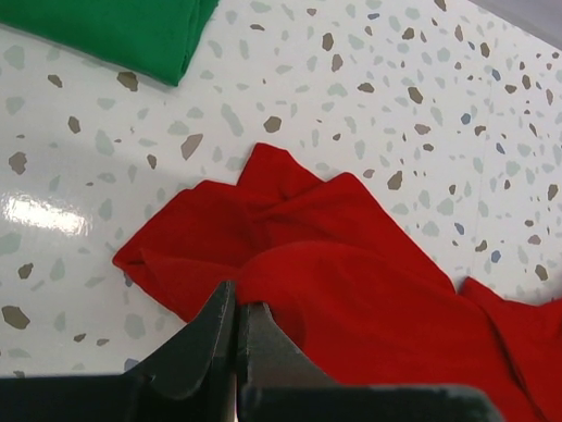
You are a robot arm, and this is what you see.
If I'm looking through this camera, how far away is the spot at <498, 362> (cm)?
The spot at <498, 362> sits about 41.8 cm away.
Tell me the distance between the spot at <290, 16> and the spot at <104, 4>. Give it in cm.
Looks like 17.8 cm.
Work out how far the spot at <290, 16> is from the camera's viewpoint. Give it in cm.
Maybe 42.1 cm.
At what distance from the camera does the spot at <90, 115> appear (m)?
0.334 m or so.
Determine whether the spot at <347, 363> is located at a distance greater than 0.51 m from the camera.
Nope
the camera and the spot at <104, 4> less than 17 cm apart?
Nope
